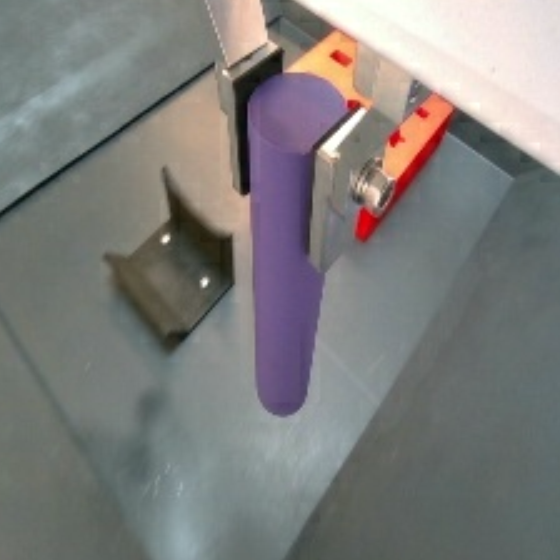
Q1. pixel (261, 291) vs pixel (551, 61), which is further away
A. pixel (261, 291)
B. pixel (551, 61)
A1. A.

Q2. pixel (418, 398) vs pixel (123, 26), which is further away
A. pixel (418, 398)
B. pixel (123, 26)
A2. B.

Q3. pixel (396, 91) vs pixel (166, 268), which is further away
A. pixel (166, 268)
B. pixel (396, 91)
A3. A.

